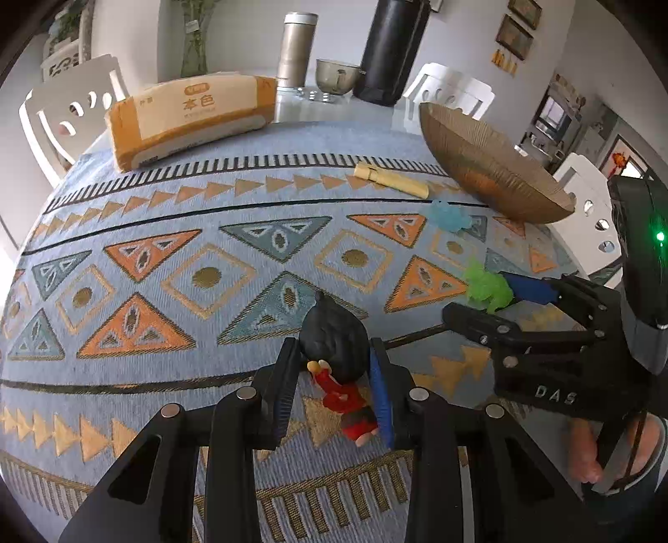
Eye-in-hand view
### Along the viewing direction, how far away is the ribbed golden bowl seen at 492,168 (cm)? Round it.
20

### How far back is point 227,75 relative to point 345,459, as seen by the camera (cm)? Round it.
10

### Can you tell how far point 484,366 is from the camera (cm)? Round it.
14

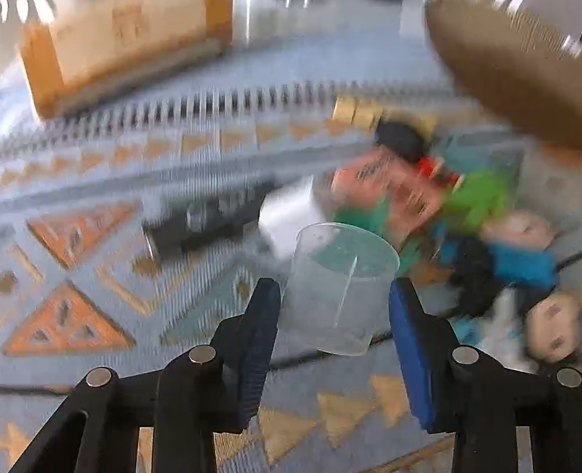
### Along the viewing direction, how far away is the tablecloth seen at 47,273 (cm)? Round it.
17

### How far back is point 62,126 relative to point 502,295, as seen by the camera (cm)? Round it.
9

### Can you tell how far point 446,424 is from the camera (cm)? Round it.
7

